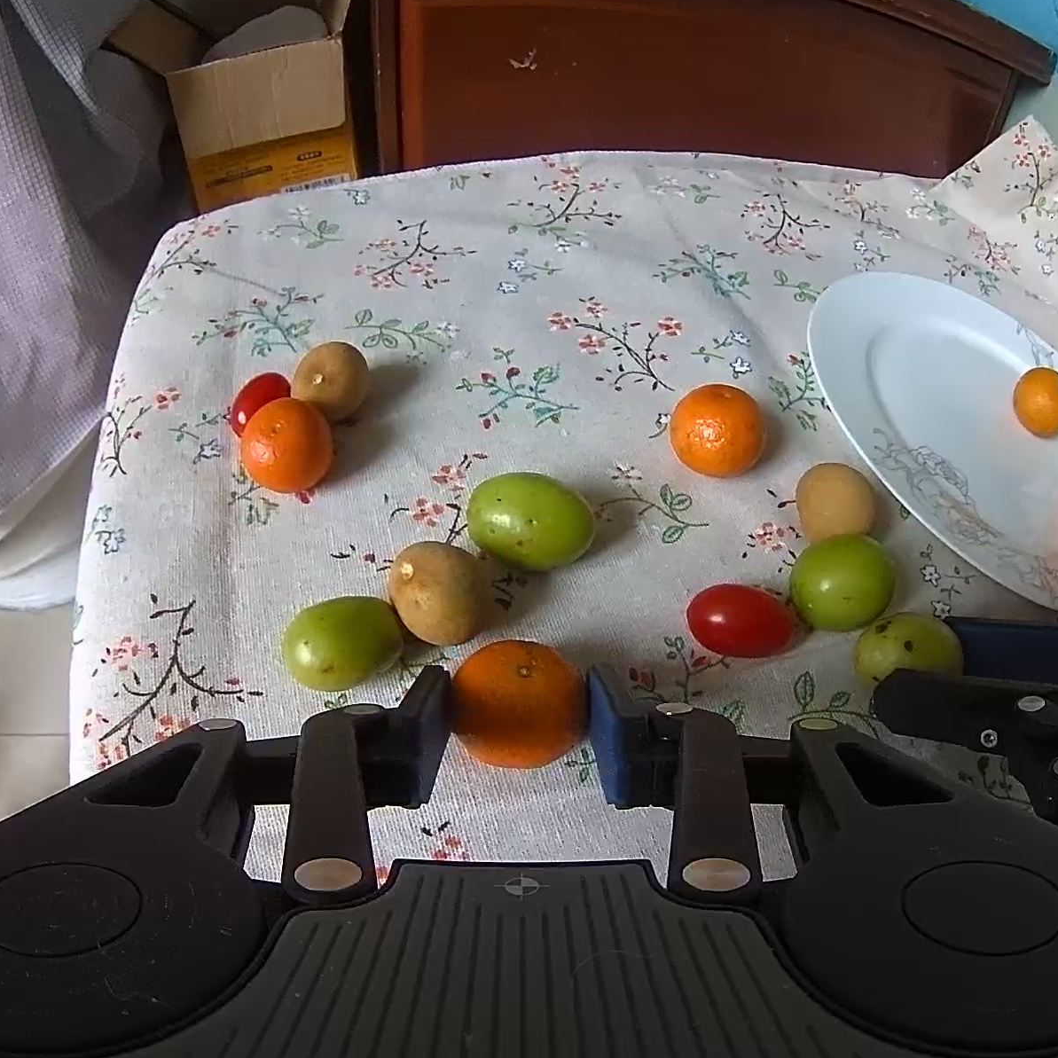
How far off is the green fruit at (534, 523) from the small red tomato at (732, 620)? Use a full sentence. Measured point to point, the small red tomato at (732, 620) and the green fruit at (534, 523) are 2.4 in apart.
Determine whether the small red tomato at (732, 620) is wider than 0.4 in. Yes
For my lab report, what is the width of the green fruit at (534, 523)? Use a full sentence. The physical width of the green fruit at (534, 523) comes out to 1.4 in.
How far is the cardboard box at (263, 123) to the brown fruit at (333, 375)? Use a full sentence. distance from the cardboard box at (263, 123) to the brown fruit at (333, 375) is roughly 12.0 in
